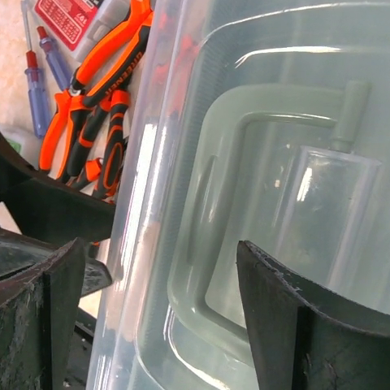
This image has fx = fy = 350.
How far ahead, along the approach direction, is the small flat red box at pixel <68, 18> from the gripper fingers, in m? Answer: 0.342 meters
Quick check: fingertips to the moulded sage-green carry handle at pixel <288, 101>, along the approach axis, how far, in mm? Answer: 43 millimeters
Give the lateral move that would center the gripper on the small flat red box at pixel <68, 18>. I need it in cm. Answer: 11.4 centimeters to the left
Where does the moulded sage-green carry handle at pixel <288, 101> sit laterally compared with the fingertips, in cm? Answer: 5.3 centimeters to the right
